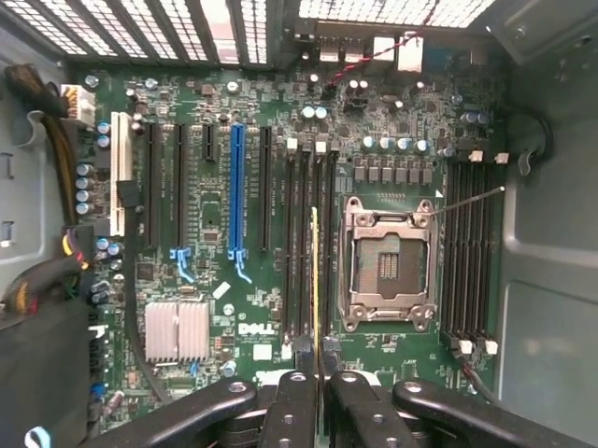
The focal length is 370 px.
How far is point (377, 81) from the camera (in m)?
0.277
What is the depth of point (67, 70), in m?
0.256
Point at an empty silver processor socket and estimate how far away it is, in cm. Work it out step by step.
Location: (387, 266)
Edges: (387, 321), (388, 211)
Apparent span = √((388 − 387)² + (321 − 211)²) = 110 px
Actual span ≈ 8.3 cm
Distance = focal length × actual span / apparent span = 370 × 8.3 / 110 = 27.9 cm
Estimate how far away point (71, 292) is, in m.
0.242
